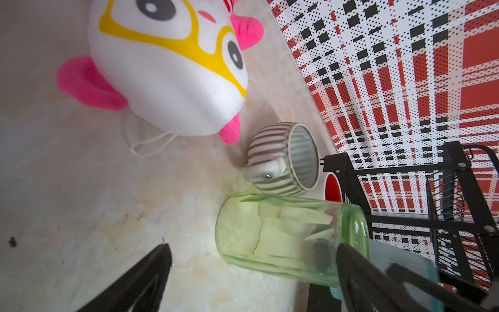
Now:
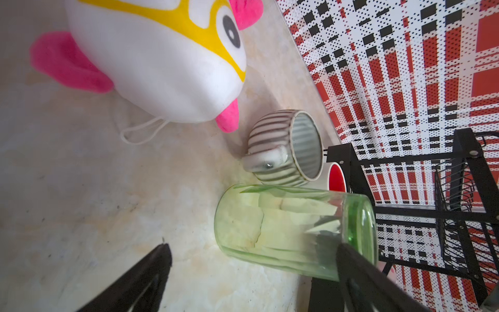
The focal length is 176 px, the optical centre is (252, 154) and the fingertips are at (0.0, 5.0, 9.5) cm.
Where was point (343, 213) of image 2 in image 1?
[337, 223]
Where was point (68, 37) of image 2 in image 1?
[90, 62]
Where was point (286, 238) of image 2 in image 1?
[284, 246]
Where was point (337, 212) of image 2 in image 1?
[332, 221]
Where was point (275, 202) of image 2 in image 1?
[273, 211]
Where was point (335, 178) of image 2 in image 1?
[331, 187]
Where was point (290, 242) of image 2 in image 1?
[288, 250]
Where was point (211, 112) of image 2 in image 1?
[215, 127]
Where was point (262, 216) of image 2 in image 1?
[261, 224]
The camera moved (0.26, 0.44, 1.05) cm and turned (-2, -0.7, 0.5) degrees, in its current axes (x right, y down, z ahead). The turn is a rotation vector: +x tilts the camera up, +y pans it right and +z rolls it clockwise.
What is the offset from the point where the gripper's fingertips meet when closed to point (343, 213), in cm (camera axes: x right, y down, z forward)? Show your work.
Match in image 1: (337, 223)
Lens distortion: small
Corrected for the turn = (337, 223) rotated by (2, 0.7, -0.5) degrees = (339, 216)
Disparity in x = 339 - 343 = -4 px, too small to triangulate
Estimated depth: about 12.4 cm
Right of the camera: about 6.4 cm
Down from the camera: about 3.9 cm
Offset = (right, down, depth) - fingertips = (6.4, 3.9, 12.4) - (0.0, 5.0, 9.5) = (6.4, -1.1, 2.9) cm
Between the fingers? no
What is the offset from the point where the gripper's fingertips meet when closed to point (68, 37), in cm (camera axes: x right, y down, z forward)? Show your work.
Match in image 1: (90, 62)
Lens distortion: small
Corrected for the turn = (90, 62) rotated by (2, 0.7, -0.5) degrees = (90, 57)
Disparity in x = 90 - 68 = 22 px
Pixels from centre = 90 - 252 = -162 px
Depth = (focal length * move right - pixels from centre * move ahead) / disparity = (176 * 0.26 - (-162) * 1.05) / 22 = (45.76 - (-170.1)) / 22 = 215.86 / 22 = 9.8 cm
Right of the camera: about -10.3 cm
Down from the camera: about -6.1 cm
Offset = (right, down, depth) - fingertips = (-10.3, -6.1, 9.8) - (0.0, 5.0, 9.5) = (-10.3, -11.1, 0.3) cm
Between the fingers? no
